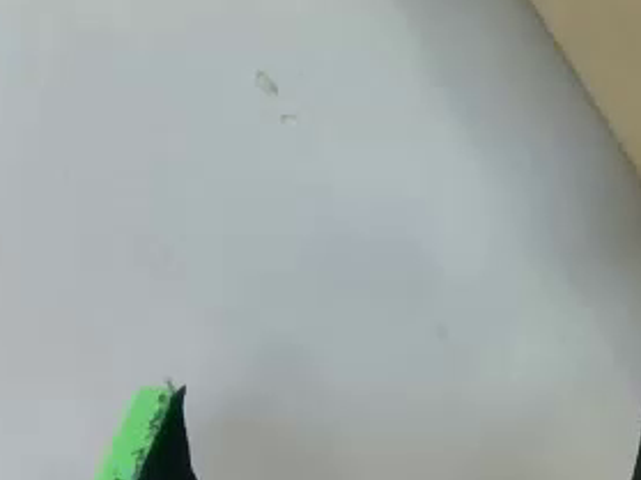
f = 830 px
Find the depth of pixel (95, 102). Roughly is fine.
26 cm
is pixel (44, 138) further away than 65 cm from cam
no
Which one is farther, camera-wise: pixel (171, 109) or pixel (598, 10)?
pixel (171, 109)
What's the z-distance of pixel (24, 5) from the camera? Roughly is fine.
27 cm
